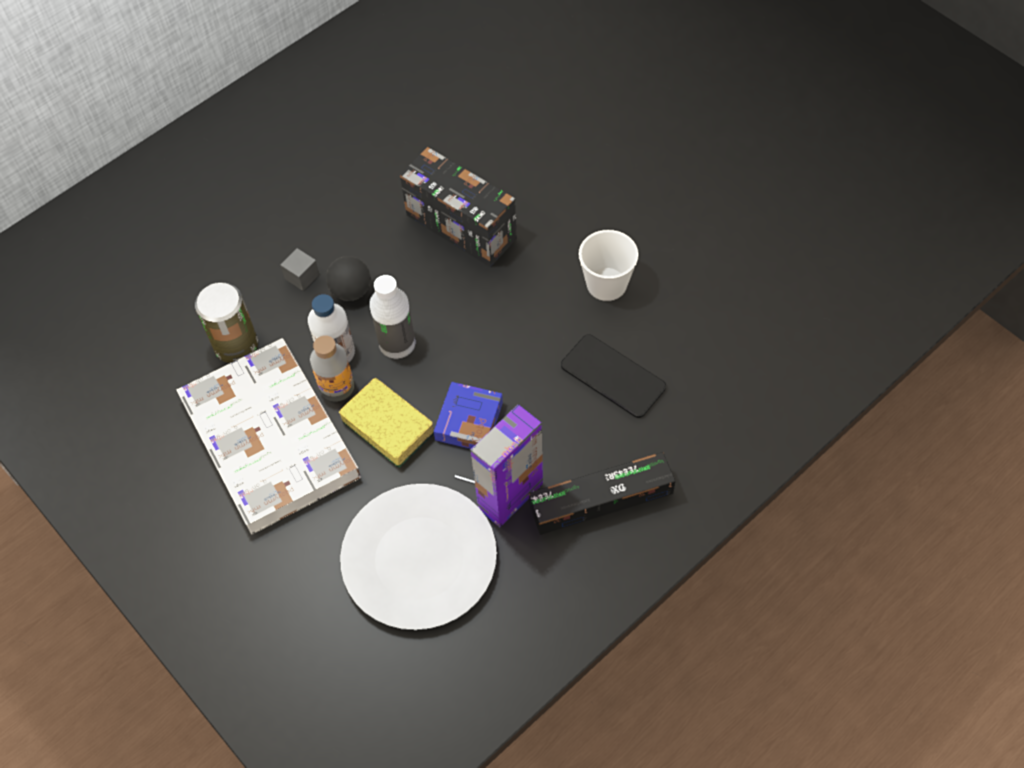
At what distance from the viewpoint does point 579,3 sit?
2249mm

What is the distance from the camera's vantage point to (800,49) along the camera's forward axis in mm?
2178

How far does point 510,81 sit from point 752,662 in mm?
1087

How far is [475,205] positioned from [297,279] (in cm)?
29.1

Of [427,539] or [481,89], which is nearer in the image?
[427,539]

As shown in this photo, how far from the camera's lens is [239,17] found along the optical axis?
209.7cm

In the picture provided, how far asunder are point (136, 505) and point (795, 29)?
1.331 m

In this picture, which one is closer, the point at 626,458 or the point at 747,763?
the point at 626,458

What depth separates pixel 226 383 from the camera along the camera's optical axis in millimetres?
1849

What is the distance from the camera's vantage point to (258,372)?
1857mm

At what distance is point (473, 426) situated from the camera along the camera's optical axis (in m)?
1.807

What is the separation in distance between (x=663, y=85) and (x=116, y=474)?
1073mm

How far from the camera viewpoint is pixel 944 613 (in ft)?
7.551

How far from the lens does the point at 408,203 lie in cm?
199.4

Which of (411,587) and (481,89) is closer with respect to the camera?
(411,587)

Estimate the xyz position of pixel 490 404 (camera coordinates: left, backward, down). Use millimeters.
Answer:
(30, -1824, 29)

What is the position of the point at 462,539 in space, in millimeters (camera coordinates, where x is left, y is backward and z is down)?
(67, -1745, 210)
